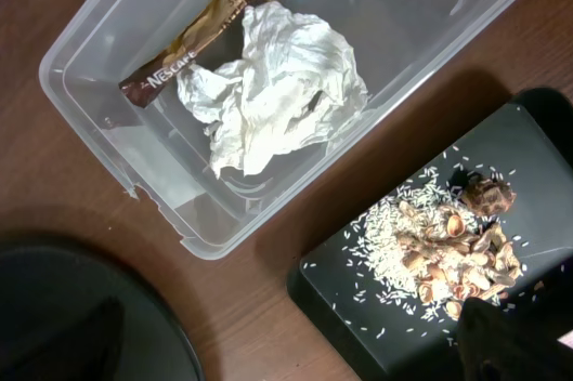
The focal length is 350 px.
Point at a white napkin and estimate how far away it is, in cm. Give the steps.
Pixel: (250, 99)
Edges: (195, 117), (347, 45)
Size in the image = √((347 - 195)² + (117 - 45)²) = 168 px
Physical size ≈ 14.7 cm
Distance from the camera = focal length · physical size / size in the image = 350 · 14.7 / 168 = 30.6 cm
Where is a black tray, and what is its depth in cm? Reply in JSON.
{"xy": [572, 217], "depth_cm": 30.8}
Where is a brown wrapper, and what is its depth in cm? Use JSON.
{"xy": [142, 87], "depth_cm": 29.9}
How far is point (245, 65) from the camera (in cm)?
29.2
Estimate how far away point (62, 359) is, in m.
0.070
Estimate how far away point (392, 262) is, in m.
0.333
